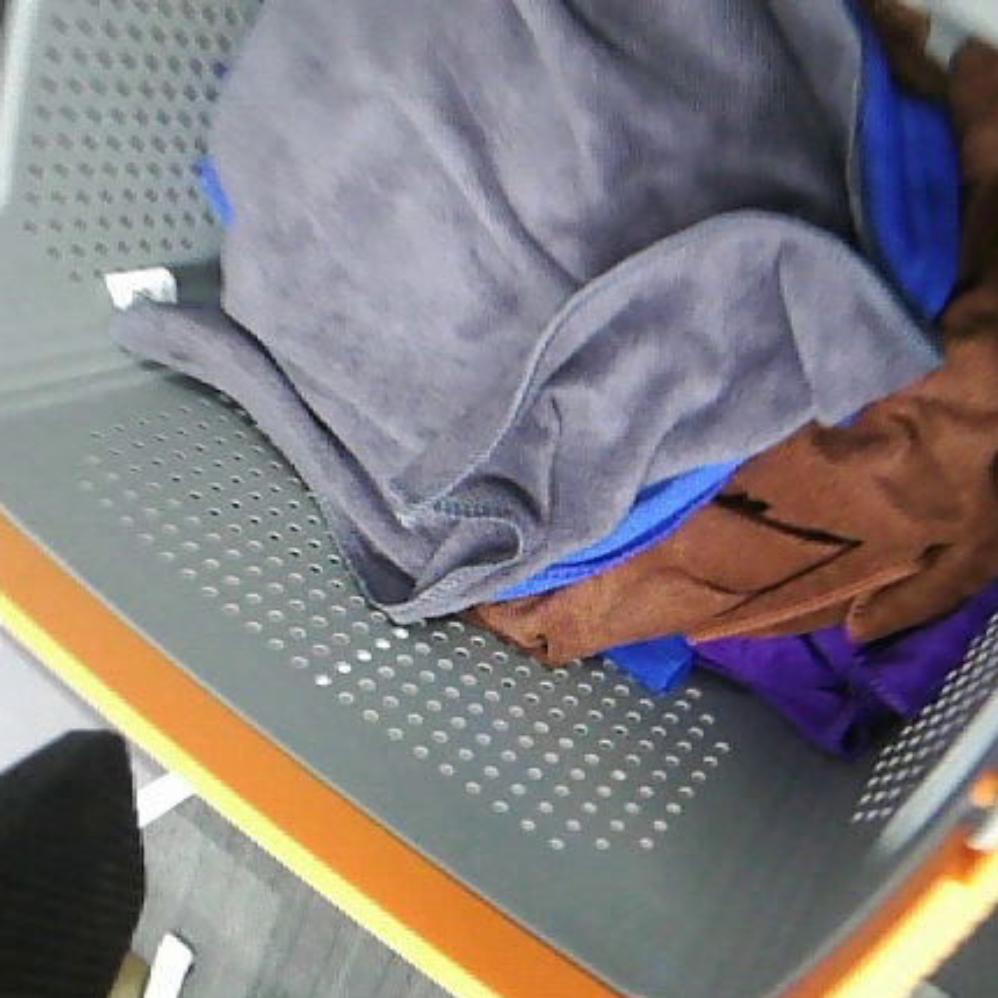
| the brown cloth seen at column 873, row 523 depth along approach from fingertips | 0.21 meters. |
| the brown cloth left/right of gripper | Right. |
